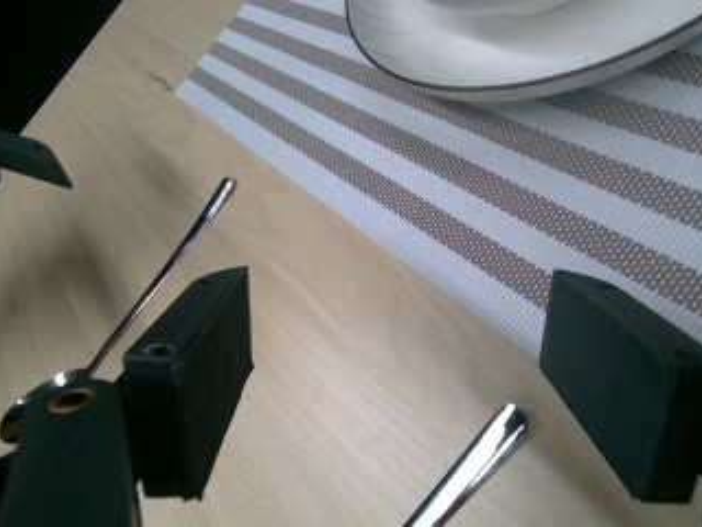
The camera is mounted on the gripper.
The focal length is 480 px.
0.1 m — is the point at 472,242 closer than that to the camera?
no
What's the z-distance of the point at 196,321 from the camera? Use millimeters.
around 77 mm
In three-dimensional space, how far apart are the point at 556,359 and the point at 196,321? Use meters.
around 0.071 m
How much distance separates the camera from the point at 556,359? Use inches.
around 3.9 in
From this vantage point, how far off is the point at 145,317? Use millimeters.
around 259 mm
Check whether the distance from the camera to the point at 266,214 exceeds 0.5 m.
no
